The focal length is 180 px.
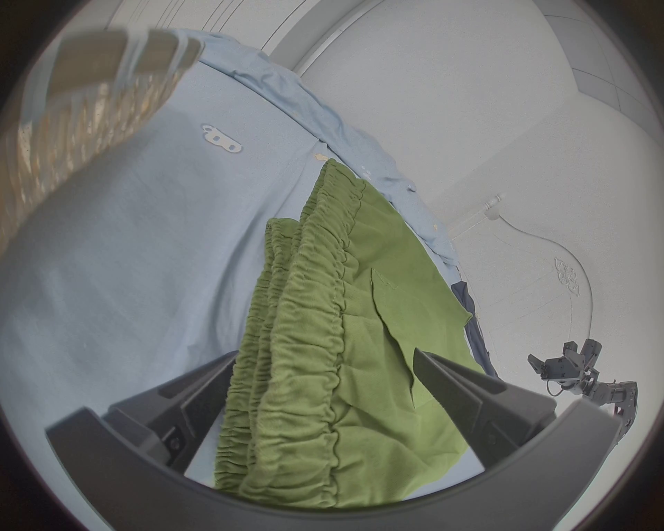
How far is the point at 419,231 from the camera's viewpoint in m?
0.575

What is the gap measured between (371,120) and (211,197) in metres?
1.481

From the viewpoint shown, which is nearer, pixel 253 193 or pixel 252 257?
pixel 252 257

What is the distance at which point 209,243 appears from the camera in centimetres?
8.9

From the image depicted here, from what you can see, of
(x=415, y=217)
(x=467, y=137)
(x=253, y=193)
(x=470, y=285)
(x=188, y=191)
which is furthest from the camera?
(x=467, y=137)

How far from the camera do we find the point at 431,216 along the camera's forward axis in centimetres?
64.6

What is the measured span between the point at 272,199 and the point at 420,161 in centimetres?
161.8

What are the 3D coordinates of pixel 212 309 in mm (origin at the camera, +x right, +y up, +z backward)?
(-58, -21, -75)

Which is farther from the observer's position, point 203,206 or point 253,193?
point 253,193

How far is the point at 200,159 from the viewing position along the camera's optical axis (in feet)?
0.367

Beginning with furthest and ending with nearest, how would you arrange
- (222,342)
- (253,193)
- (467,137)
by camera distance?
(467,137) → (253,193) → (222,342)

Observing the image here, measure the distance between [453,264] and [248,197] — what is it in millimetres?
862

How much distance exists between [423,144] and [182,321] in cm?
170.8

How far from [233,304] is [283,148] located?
22.8 centimetres

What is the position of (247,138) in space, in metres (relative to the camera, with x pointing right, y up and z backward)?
(-0.100, 0.152, -0.173)

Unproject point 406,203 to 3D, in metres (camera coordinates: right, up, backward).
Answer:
(0.232, 0.197, -0.520)

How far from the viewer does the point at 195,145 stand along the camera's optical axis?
114 mm

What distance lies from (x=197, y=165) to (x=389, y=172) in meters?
0.530

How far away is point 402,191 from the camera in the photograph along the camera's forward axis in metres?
0.517

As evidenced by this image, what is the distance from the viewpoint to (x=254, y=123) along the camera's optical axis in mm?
204

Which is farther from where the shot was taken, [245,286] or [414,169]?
[414,169]

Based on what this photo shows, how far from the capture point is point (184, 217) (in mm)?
84

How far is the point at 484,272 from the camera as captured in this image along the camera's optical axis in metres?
0.854
